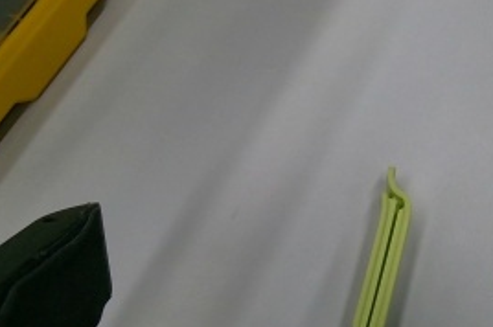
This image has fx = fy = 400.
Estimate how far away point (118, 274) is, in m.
0.17
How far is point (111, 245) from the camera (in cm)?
17.7
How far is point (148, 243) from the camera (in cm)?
17.4
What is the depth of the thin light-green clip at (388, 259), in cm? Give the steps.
Physical size ≈ 1.1 cm
Opposite edges: (370, 255), (400, 262)
Size in the image = √((400 − 370)² + (262 − 255)²) = 31 px
Distance from the camera = focal length × physical size / size in the image = 400 × 1.1 / 31 = 14.2 cm
